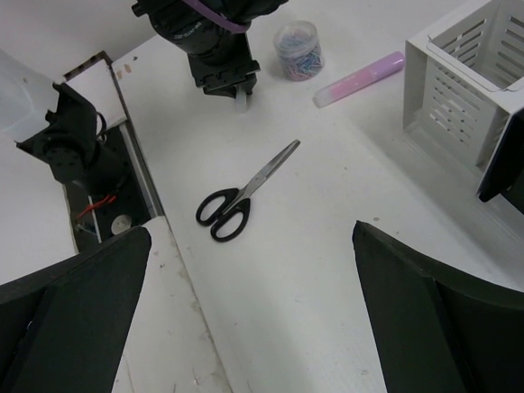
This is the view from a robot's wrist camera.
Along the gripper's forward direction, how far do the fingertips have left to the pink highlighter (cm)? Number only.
31
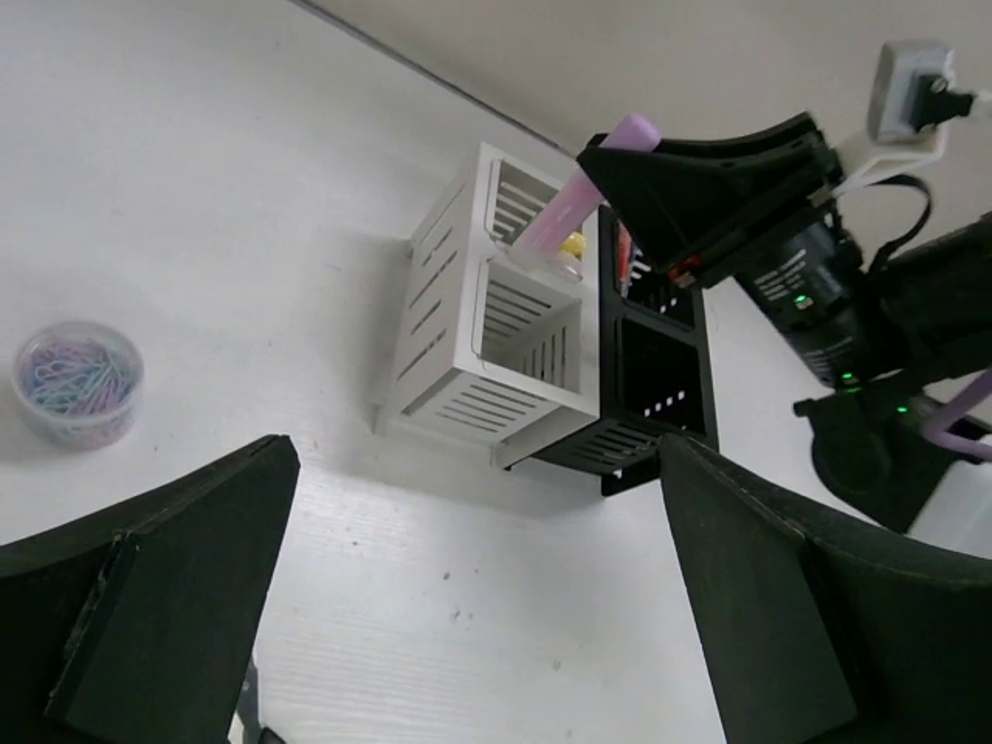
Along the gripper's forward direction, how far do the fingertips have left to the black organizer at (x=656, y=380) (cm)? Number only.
23
